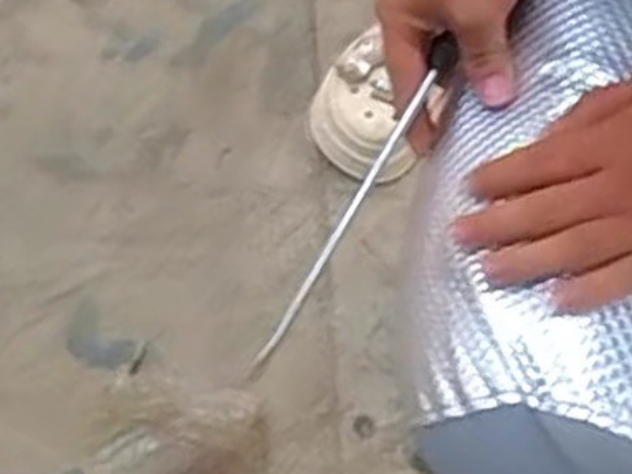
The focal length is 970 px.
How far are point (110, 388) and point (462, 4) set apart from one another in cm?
48.2

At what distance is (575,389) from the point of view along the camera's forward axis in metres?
0.45

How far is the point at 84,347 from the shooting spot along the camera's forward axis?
837 millimetres

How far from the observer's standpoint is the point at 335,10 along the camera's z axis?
990 millimetres

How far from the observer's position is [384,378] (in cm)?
84.8

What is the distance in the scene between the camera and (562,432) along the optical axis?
44.5cm

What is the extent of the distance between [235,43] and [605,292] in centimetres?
61.6

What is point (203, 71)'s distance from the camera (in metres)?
0.97

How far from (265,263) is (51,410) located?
0.22 m

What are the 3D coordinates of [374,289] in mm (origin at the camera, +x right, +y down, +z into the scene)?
(52, 45, 868)

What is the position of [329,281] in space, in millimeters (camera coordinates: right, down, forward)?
(12, 38, 864)

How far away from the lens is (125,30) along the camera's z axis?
3.195 ft

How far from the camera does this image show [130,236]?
2.890 ft

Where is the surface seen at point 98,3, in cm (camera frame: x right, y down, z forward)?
(-22.7, -24.4, 98.2)

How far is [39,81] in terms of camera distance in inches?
37.05
